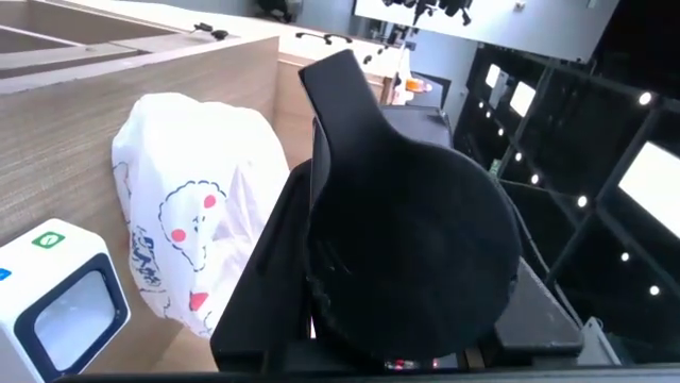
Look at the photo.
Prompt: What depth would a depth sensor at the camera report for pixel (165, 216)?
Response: 344 mm.

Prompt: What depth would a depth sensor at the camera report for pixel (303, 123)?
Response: 831 mm.

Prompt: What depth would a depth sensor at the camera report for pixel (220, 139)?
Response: 337 mm.

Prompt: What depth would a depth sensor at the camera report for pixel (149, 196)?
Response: 343 mm.

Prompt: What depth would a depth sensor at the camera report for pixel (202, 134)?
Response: 331 mm.

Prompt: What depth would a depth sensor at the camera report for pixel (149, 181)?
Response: 337 mm.

